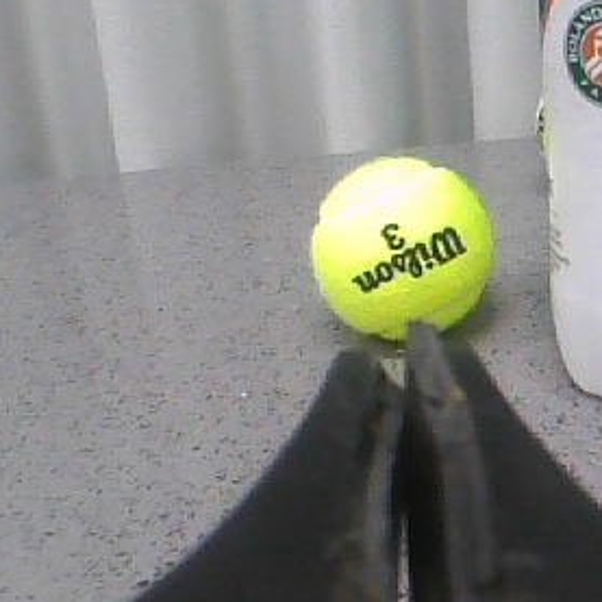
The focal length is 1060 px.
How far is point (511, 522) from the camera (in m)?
0.080
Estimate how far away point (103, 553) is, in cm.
28.9
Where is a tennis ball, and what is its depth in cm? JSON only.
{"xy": [405, 233], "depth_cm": 36.9}
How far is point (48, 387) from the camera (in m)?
0.390
